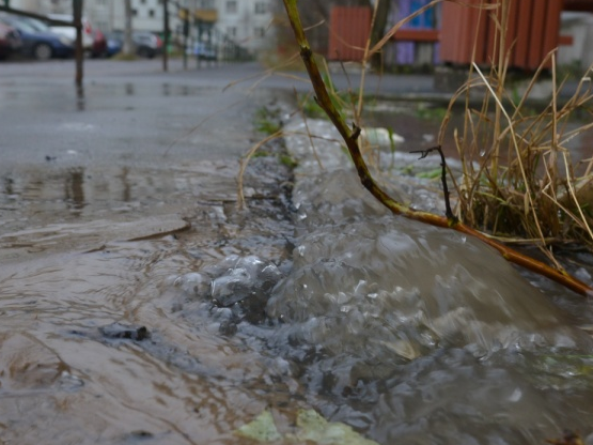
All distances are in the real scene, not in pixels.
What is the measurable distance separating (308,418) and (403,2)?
3144cm

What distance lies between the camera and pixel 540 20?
6.60 m

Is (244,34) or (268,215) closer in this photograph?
(268,215)

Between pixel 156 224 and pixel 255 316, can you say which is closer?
pixel 255 316

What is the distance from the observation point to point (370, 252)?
4.82ft

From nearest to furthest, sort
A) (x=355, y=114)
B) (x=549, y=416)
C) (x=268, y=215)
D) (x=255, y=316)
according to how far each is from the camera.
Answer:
(x=549, y=416), (x=255, y=316), (x=355, y=114), (x=268, y=215)

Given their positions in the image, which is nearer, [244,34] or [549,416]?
[549,416]

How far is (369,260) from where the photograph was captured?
57.1 inches

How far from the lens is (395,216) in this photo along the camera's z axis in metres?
1.72

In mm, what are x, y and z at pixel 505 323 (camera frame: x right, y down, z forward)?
(310, 149, 1327)

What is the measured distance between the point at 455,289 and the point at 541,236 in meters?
0.39

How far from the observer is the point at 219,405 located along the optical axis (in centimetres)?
103

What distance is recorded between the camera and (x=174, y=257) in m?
1.65

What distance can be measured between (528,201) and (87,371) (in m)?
1.04

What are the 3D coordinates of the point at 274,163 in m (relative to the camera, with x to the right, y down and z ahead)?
(-0.08, -0.20, 3.07)

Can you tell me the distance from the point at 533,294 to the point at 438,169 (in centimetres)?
163

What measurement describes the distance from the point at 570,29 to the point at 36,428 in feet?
54.3

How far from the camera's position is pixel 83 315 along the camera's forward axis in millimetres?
1299

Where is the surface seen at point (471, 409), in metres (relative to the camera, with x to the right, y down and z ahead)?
(0.20, 0.21, 1.04)

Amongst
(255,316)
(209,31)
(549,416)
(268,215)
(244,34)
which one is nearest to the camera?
(549,416)

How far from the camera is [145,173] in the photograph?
2.76m

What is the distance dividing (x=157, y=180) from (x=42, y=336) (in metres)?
1.47

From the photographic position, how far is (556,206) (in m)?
1.81
